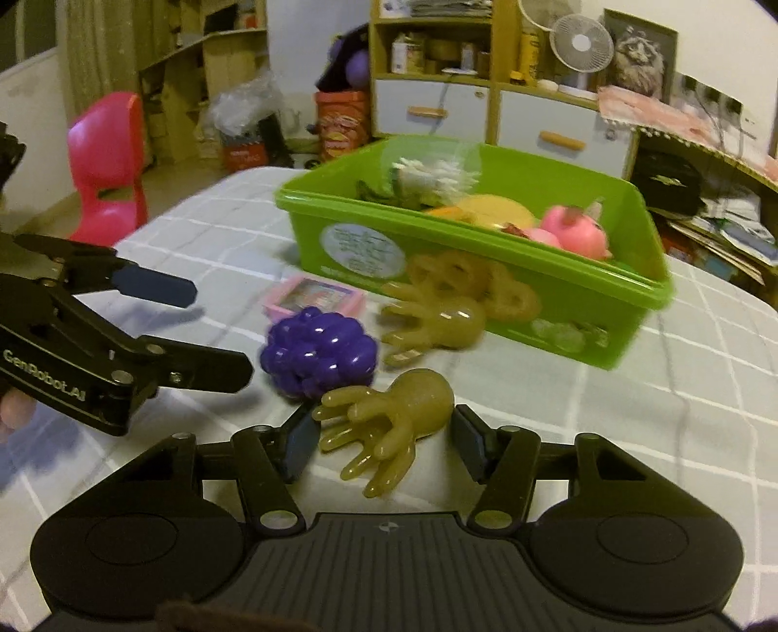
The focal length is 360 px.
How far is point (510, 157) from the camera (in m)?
0.311
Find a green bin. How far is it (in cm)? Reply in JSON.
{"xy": [592, 306], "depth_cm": 16.4}
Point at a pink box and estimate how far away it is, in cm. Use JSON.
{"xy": [298, 292], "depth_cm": 22.5}
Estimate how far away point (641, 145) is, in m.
0.674
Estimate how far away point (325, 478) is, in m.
0.145
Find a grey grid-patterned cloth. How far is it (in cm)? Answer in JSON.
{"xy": [690, 400], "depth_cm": 16.4}
